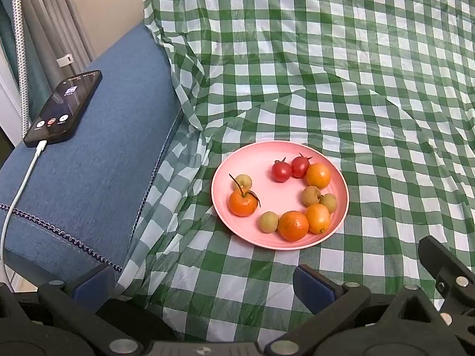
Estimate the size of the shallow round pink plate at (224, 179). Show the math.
Physical size: about 19.7 cm
Edges: (212, 178), (347, 211)
Size in the image = sqrt((347 - 212)^2 + (211 - 178)^2) = 139 px
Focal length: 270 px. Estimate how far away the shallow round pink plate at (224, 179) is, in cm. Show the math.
Depth = focal length * physical size / size in the image = 270 * 19.7 / 139 = 38.3 cm
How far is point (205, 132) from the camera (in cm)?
48.3
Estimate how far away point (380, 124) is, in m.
0.452
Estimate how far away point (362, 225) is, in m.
0.342
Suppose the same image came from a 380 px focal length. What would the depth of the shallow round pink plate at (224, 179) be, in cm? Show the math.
Depth = focal length * physical size / size in the image = 380 * 19.7 / 139 = 53.9 cm
